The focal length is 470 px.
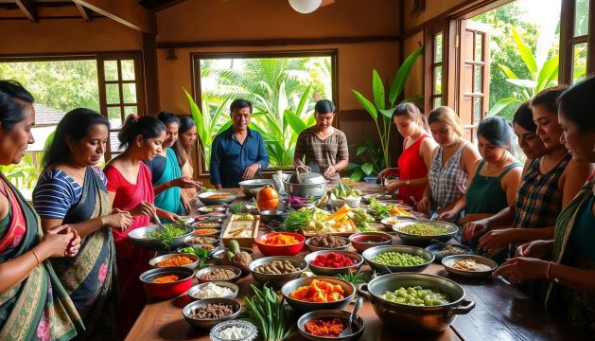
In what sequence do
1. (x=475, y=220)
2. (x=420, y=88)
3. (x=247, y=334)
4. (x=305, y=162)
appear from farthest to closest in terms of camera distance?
(x=420, y=88)
(x=305, y=162)
(x=475, y=220)
(x=247, y=334)

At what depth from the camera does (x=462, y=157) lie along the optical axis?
3368mm

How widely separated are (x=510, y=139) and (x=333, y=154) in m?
2.41

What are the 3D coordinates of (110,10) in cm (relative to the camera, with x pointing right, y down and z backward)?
(-204, -174, -511)

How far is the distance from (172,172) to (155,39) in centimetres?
351

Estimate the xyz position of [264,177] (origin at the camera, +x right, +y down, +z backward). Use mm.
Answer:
(-409, 88, -5797)

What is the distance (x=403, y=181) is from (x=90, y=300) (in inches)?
102

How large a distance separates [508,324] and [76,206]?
190 centimetres

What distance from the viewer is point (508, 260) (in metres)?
1.77

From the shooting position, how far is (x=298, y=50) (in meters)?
6.77

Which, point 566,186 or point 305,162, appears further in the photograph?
point 305,162

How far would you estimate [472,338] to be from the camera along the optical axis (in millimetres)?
1470

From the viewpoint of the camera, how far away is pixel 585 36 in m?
3.02

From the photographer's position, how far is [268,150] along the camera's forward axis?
693 cm

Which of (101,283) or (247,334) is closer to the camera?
(247,334)

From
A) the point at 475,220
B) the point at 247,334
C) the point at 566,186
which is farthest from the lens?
the point at 475,220

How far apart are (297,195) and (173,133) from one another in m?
1.25

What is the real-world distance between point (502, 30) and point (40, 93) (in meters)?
11.1

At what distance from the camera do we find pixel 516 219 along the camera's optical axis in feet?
7.73

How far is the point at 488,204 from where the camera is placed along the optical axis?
8.96ft

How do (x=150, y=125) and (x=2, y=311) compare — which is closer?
(x=2, y=311)

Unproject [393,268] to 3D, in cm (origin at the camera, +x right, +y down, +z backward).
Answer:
(39, 40, -193)

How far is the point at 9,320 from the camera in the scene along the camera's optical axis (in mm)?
1651
